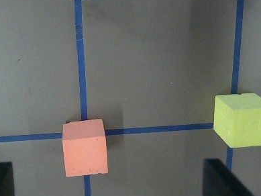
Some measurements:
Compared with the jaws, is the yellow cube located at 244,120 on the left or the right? right
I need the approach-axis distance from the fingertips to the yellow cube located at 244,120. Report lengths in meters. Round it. 0.27
